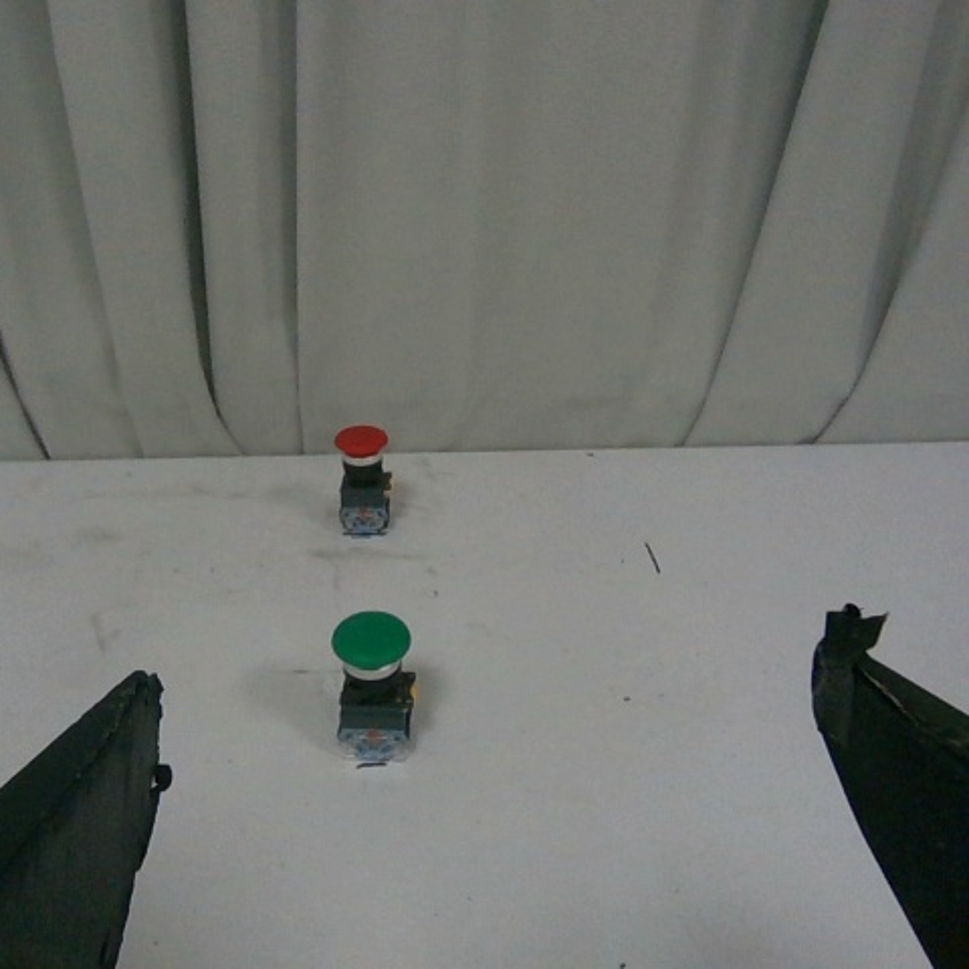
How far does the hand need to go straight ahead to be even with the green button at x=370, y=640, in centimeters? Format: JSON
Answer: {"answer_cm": 22}
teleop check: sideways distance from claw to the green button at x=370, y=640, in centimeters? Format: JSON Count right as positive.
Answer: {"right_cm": -2}
